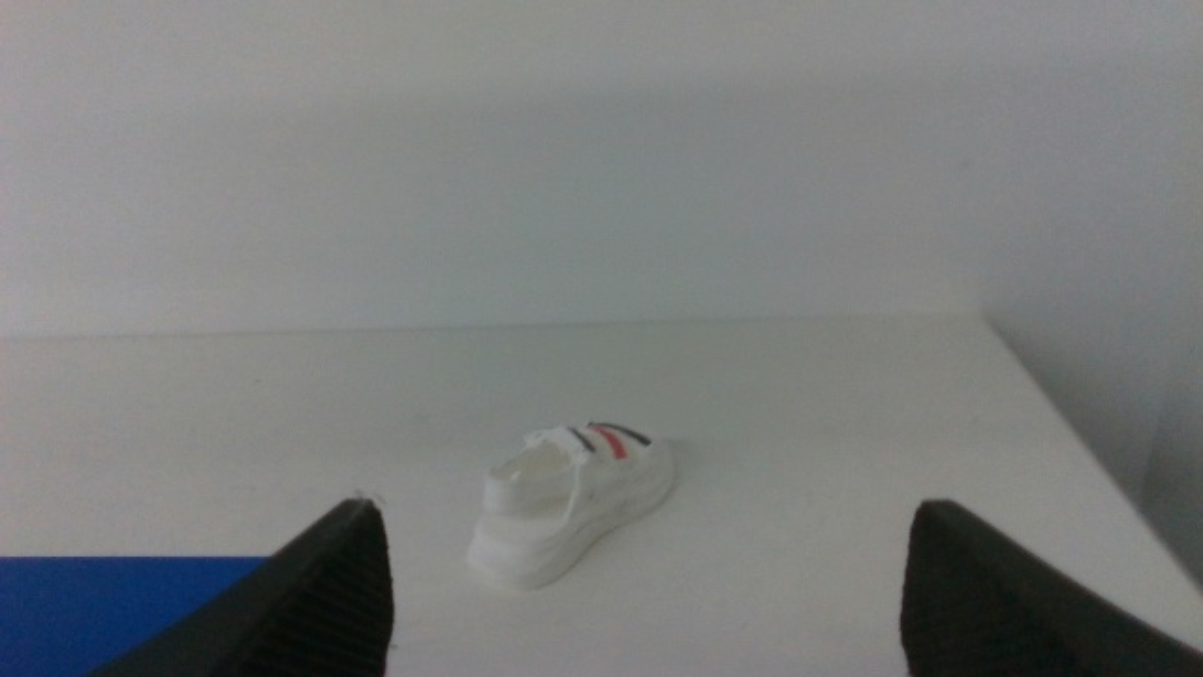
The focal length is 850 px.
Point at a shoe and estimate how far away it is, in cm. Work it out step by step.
Position in the image: (568, 497)
Edge pixels: (468, 562), (641, 435)
Apparent size = sqrt((641 - 468)**2 + (562 - 435)**2) = 215 px
Physical size ~ 11.3 cm
Distance = focal length * physical size / apparent size = 850 * 11.3 / 215 = 44.7 cm
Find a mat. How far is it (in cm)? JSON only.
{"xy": [113, 612], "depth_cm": 38.4}
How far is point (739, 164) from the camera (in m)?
0.613
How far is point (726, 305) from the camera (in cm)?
66.3
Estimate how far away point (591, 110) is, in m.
0.601
